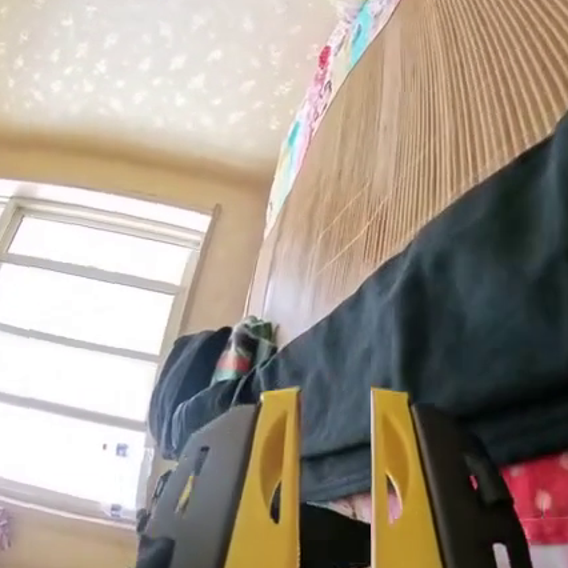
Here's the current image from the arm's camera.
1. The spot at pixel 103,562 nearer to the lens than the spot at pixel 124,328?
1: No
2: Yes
2
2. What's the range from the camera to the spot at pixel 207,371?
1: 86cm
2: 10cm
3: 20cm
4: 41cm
1
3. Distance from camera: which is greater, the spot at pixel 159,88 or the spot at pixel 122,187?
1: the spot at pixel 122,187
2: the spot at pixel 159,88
1
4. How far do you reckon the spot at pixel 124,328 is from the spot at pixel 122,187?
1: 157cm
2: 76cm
2
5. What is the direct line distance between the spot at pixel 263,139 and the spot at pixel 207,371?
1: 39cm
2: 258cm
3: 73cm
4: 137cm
4
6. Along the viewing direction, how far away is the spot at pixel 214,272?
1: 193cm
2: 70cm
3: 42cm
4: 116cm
1
